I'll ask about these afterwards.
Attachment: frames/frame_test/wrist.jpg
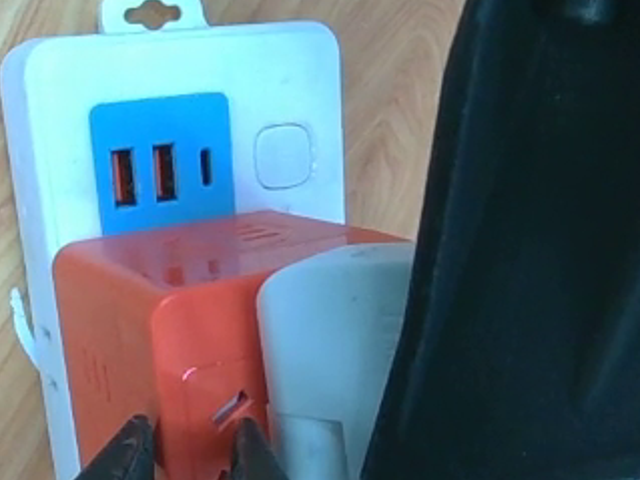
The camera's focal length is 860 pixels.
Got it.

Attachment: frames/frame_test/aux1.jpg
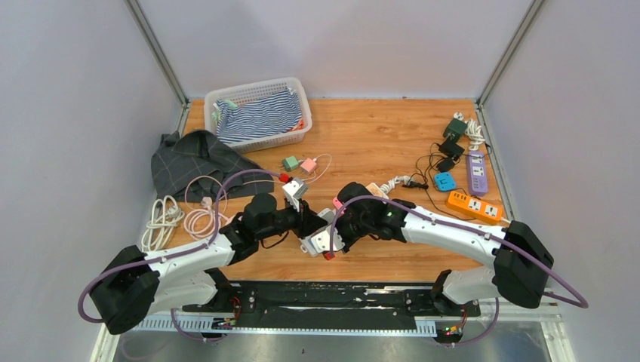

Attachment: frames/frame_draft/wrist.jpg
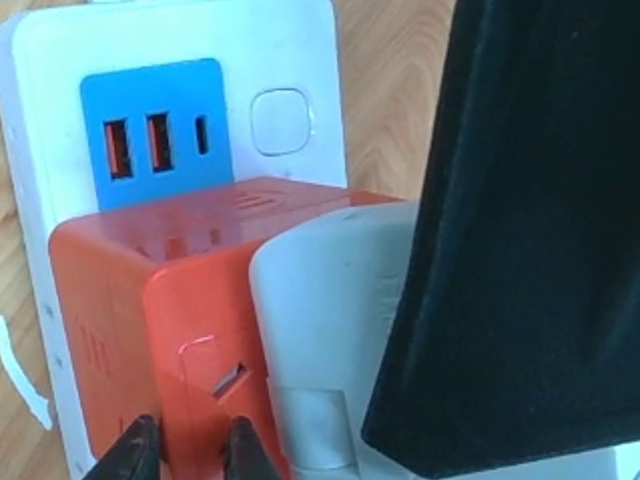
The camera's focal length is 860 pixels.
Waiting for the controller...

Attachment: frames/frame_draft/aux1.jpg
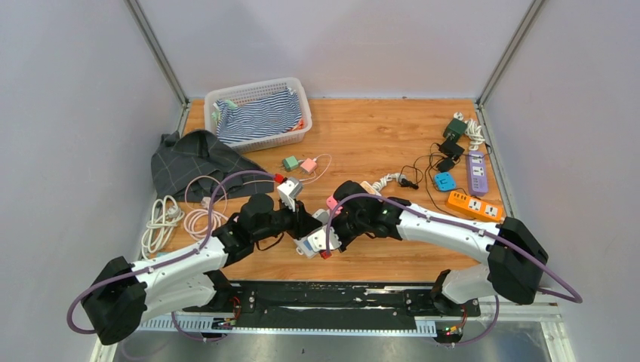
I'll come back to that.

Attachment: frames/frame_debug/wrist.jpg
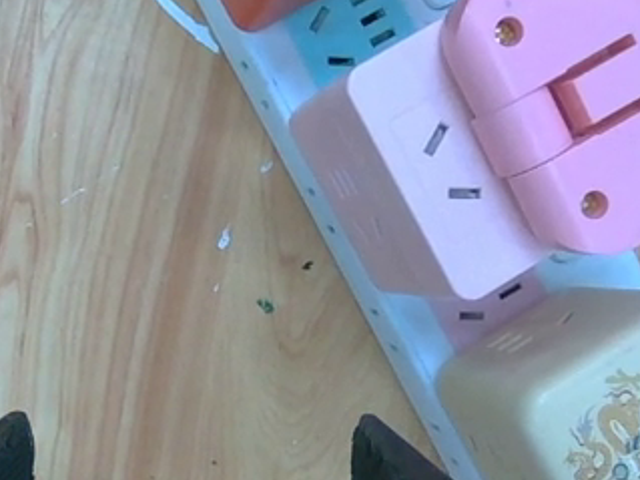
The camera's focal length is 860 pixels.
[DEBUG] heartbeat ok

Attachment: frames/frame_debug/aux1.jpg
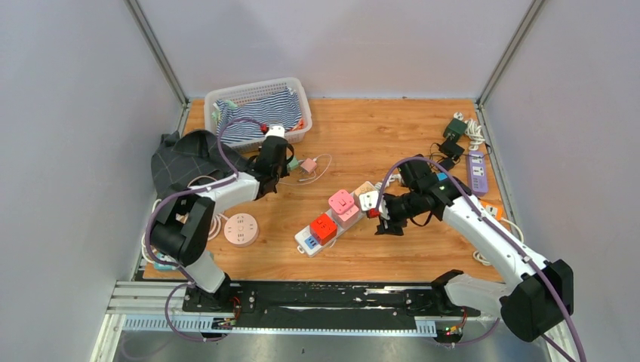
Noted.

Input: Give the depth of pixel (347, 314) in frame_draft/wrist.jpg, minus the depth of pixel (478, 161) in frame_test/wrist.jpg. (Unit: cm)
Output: 3.5 centimeters
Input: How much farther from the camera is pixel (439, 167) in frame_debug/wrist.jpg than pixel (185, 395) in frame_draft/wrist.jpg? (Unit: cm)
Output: 5.6 centimeters
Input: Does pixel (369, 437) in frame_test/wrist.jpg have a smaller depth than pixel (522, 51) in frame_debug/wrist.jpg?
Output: yes
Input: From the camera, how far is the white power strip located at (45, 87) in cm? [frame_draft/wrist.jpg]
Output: 17.7 centimeters
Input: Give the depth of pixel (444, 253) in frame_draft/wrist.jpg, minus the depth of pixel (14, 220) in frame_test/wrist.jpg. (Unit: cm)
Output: -10.6 centimeters
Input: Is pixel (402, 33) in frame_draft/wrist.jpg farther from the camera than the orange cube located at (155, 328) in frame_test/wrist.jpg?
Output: yes
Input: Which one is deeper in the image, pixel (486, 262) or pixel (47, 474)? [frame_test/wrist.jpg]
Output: pixel (47, 474)
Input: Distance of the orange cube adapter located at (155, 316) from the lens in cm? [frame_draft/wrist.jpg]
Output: 13.9 centimeters
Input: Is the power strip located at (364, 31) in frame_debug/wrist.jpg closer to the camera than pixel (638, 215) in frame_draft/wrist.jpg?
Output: no
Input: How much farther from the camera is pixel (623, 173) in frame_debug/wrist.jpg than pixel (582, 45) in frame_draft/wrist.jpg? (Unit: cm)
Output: 10.0 centimeters
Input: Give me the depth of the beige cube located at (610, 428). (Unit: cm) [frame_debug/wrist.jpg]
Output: 20.8 centimeters
